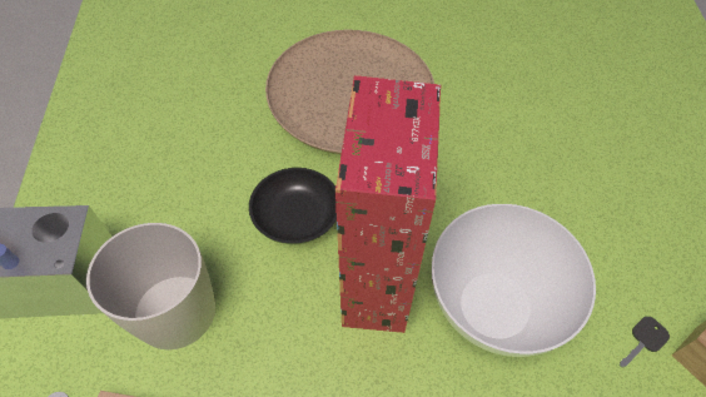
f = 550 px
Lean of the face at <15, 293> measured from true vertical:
0°
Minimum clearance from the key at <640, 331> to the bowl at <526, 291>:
7 centimetres
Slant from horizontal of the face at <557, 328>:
62°
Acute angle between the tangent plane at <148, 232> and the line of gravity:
2°
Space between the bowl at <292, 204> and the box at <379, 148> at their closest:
2 centimetres
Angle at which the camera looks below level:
56°
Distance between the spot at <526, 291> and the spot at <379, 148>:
24 centimetres
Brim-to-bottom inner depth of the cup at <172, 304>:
8 centimetres
